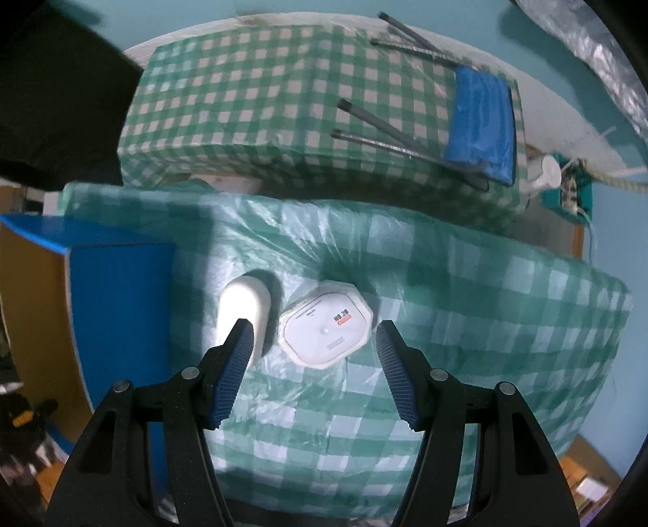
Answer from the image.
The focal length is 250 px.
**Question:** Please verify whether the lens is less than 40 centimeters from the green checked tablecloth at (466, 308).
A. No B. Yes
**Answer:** B

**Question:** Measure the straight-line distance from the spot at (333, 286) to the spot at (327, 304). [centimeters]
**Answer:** 1.2 centimeters

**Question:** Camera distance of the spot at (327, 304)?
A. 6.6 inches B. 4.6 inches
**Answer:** A

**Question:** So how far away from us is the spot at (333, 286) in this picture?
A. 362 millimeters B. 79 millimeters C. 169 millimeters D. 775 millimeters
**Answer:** C

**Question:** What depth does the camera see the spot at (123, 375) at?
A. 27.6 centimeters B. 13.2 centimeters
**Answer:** B

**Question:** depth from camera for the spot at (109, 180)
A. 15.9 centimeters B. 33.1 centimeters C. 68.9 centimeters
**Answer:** C

